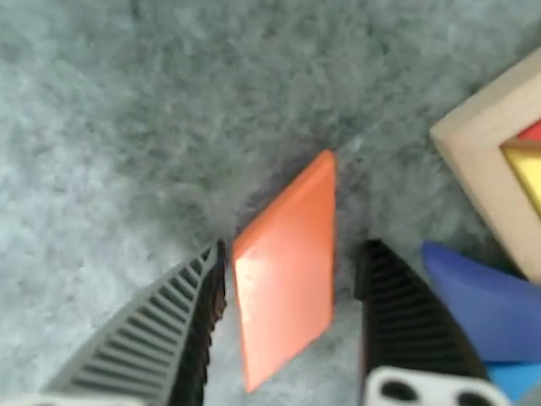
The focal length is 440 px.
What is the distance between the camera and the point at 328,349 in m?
0.13

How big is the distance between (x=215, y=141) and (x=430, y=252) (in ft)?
0.21

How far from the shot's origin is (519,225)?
110mm

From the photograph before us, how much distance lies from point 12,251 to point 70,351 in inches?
1.34

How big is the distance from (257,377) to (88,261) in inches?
2.26

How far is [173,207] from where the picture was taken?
11.0 centimetres

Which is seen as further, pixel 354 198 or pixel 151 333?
pixel 354 198

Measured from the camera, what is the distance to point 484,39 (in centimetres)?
9.7

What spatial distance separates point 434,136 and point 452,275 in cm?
3.7

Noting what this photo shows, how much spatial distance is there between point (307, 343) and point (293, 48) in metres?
0.08

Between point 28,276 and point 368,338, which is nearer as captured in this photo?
point 368,338

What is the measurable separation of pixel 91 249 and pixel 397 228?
0.259ft

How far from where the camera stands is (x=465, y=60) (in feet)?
0.32

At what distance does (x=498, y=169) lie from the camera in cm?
10.2

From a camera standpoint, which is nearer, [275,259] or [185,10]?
[185,10]

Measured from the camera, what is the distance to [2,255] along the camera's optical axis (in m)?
0.11

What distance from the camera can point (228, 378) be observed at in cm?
13.2

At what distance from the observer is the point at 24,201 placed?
10.7cm

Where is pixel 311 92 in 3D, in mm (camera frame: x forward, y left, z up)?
(99, -9, 25)

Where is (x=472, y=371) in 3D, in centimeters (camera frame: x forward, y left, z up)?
(8.1, -3.6, -3.0)

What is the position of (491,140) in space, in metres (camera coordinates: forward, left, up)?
(0.099, -0.048, 0.014)
